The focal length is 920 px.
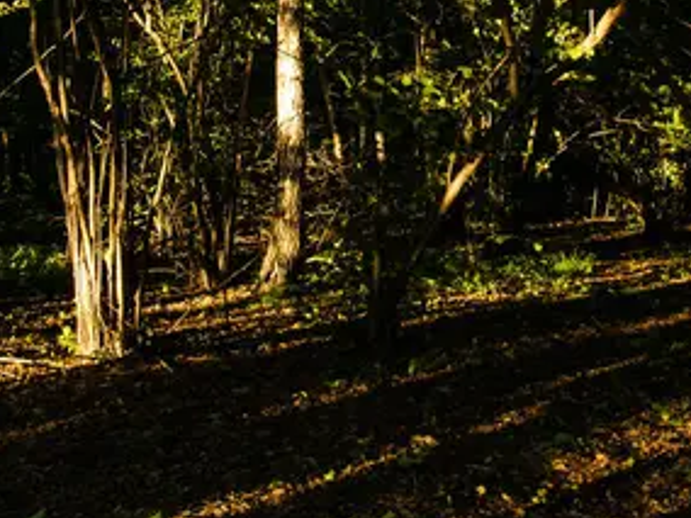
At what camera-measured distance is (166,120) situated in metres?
8.26

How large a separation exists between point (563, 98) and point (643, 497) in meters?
5.42

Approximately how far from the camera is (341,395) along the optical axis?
6.00 metres

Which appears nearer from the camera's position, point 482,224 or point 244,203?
point 482,224

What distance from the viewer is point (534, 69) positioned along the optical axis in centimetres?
623

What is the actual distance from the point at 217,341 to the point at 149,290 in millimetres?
2913

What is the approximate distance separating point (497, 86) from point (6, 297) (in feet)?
20.7

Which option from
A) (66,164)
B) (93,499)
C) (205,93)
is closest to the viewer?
(93,499)

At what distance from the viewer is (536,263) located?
422 inches

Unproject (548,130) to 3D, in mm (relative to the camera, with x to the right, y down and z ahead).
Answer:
(2262, -1437, 10045)

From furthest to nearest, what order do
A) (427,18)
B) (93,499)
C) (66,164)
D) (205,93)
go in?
1. (427,18)
2. (205,93)
3. (66,164)
4. (93,499)

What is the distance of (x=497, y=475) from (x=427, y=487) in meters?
0.39

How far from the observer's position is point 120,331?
6.95m

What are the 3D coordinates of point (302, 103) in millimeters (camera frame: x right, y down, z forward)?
(-445, -1632, 9472)

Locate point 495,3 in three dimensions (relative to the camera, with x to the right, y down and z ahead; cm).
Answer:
(103, -175, 612)

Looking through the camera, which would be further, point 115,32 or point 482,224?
point 482,224

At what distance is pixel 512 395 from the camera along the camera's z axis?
590 centimetres

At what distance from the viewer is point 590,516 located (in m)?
4.27

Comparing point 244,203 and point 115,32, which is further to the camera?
point 244,203

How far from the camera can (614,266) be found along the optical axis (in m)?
10.7

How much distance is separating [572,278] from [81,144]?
5562 mm

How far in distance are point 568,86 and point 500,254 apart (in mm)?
5246

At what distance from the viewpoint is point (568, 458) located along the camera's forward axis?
4911mm
